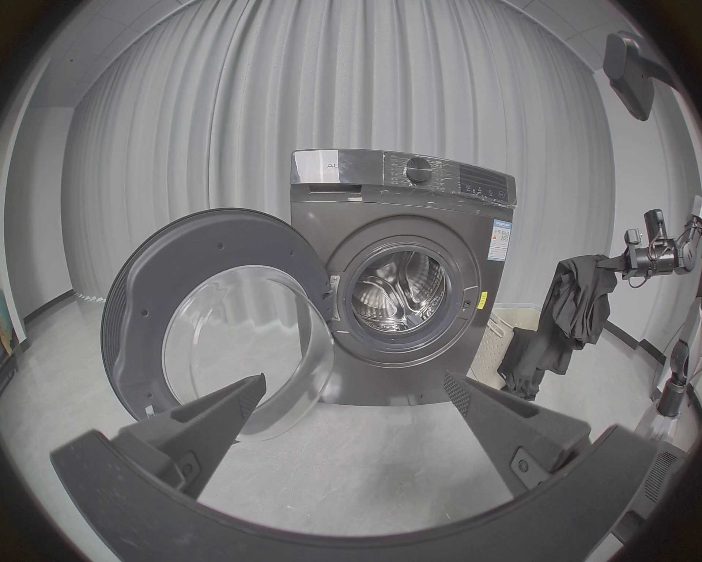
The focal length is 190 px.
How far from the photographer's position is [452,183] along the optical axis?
1.285ft

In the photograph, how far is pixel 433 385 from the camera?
0.611 meters

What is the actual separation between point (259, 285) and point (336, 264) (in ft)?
0.758

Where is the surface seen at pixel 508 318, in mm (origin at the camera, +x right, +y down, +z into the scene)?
(815, 194, 796)

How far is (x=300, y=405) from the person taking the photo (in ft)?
1.082

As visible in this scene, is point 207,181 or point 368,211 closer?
point 368,211

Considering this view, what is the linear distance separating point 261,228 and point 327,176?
8.56 inches

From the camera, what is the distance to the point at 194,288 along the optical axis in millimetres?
207

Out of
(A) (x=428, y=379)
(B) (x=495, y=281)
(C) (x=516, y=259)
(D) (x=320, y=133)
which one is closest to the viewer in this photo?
(B) (x=495, y=281)

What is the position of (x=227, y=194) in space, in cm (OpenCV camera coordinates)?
(-67.9, -47.3, 87.8)

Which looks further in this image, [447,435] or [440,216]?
[447,435]

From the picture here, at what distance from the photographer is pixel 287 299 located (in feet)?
1.138

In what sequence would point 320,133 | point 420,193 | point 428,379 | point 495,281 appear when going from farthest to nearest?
point 320,133, point 428,379, point 495,281, point 420,193

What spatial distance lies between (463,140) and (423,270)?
0.783m

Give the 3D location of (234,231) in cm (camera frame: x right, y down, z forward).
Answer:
(-16.4, -7.0, 23.8)

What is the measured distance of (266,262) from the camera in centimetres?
29.8

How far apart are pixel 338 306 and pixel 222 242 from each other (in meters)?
0.350

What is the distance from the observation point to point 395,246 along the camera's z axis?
459mm

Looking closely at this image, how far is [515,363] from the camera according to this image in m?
0.537

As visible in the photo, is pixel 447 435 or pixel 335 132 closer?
pixel 447 435

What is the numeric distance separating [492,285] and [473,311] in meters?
0.097

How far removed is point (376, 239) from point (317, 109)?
2.692ft

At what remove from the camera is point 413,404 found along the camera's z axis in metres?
0.651
